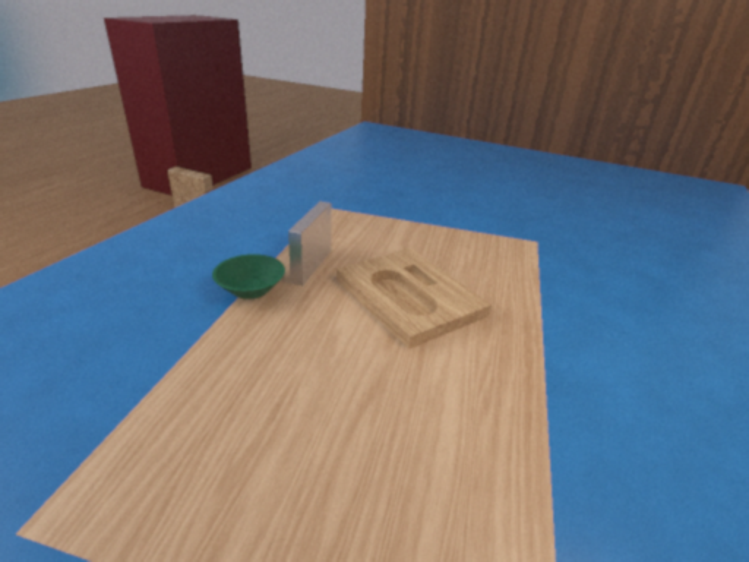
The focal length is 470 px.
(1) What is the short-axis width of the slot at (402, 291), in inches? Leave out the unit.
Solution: 2.1
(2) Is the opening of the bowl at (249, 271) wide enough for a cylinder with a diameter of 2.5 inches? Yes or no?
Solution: yes
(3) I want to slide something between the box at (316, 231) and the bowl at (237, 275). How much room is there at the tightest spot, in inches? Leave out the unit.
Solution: 0.3
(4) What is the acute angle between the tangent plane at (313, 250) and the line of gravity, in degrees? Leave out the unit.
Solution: 0
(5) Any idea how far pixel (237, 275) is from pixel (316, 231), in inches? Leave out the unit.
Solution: 5.2
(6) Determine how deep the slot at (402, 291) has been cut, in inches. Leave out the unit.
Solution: 0.6
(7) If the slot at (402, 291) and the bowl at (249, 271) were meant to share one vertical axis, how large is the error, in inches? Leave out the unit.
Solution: 8.5
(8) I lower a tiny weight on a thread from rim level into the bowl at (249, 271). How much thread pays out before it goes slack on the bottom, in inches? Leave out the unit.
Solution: 1.1
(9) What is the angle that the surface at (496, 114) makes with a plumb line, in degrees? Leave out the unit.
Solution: 0
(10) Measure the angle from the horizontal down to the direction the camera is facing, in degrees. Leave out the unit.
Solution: 32
